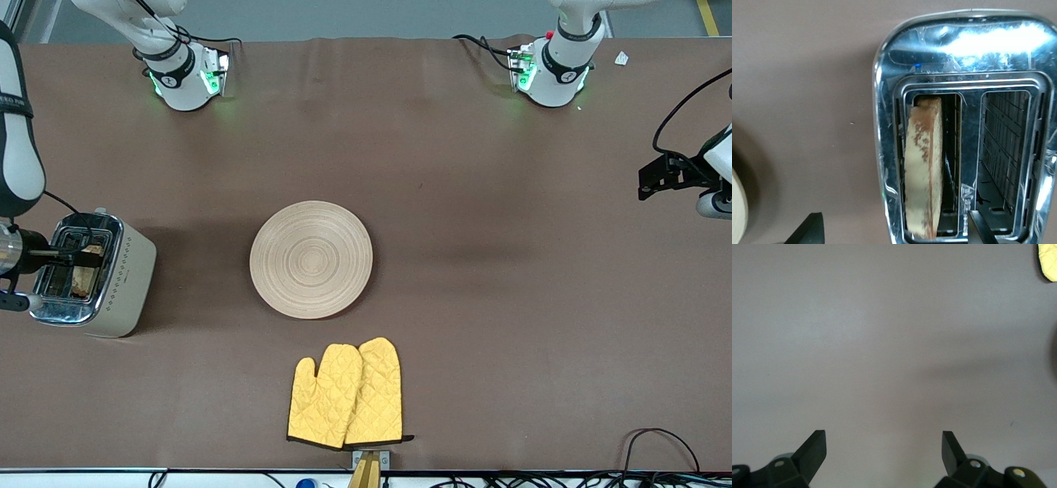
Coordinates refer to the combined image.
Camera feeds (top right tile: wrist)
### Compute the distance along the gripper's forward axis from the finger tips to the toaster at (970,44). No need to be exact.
0.02 meters

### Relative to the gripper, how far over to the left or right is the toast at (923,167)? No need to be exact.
0.02 meters right

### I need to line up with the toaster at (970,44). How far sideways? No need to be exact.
0.05 meters right

